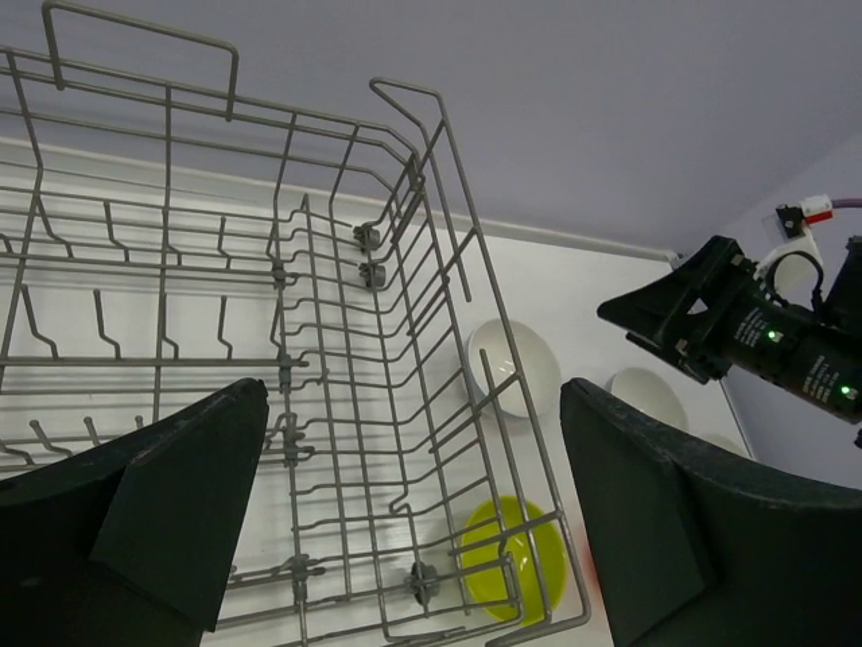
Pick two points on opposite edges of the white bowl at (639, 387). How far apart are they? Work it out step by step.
True size ≈ 9.8 cm
Edge pixels: (616, 374), (684, 412)
Size in the image = sqrt((684 - 616)^2 + (412 - 374)^2) = 78 px
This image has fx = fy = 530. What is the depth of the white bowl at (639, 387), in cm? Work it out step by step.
Distance = focal length * true size / size in the image = 530 * 9.8 / 78 = 66.6 cm
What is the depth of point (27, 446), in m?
0.391
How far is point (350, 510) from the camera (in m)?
0.466
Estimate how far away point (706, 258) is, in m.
0.415
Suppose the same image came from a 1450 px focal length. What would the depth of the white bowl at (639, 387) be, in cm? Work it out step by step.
Distance = focal length * true size / size in the image = 1450 * 9.8 / 78 = 182.2 cm
